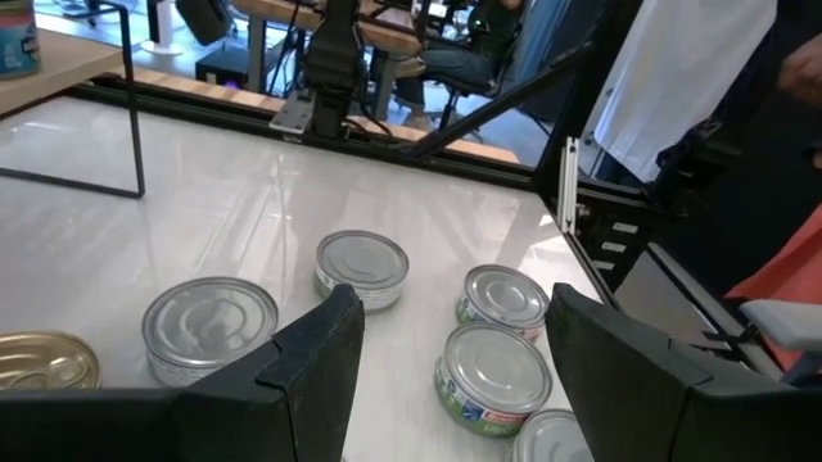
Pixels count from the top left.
**is the silver-lidded tin at (209, 320) left of the jaws
A: No
B: Yes**
B: Yes

**How far off is the silver tin at (504, 299) from the hand's fingertips?
A: 287 millimeters
B: 180 millimeters**
A: 287 millimeters

**Which one are the fingertips closer to: the gold lid at (46, 358) or the blue-labelled tin at (23, 36)?
A: the gold lid
B: the blue-labelled tin**
A: the gold lid

**How far must you still advance to be level with the silver-lidded tin at (209, 320)?
A: 282 millimeters
B: 153 millimeters
C: 517 millimeters**
B: 153 millimeters

